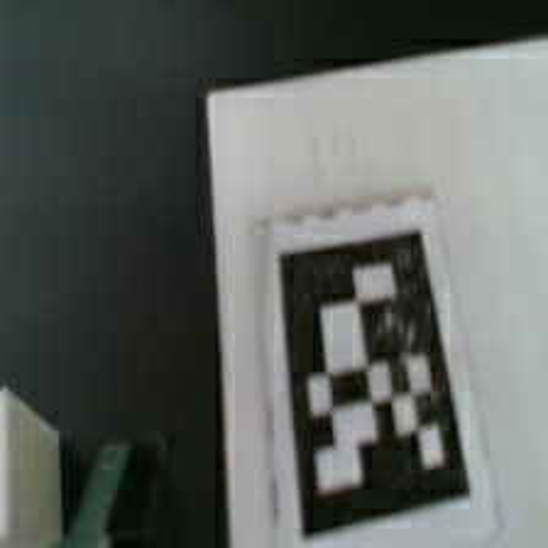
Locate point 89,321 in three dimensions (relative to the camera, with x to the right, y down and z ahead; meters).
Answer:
(-0.066, 0.010, 0.135)

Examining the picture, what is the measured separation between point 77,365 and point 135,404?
2.2 centimetres

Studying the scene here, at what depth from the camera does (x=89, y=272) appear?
139mm

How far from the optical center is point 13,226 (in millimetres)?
142

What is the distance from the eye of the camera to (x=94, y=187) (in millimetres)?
147

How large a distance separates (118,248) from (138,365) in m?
0.027

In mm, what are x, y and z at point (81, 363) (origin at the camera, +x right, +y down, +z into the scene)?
(-66, 18, 132)

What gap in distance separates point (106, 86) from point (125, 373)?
6.9 centimetres

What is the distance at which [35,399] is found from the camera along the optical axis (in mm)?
128

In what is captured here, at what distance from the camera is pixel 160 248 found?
0.143 m

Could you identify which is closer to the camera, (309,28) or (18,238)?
(18,238)

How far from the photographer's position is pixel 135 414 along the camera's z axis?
0.422 feet

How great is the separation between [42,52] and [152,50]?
0.045 meters

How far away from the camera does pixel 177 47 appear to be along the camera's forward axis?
164 mm

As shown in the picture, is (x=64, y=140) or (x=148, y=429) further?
(x=64, y=140)

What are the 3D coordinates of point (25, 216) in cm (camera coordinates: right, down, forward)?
(-9.3, -1.1, 14.3)

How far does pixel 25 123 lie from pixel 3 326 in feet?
0.158

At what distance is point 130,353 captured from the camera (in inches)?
5.25

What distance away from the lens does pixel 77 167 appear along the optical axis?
0.149 meters

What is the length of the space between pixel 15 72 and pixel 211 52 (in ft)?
0.260

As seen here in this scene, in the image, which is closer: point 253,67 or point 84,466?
point 84,466
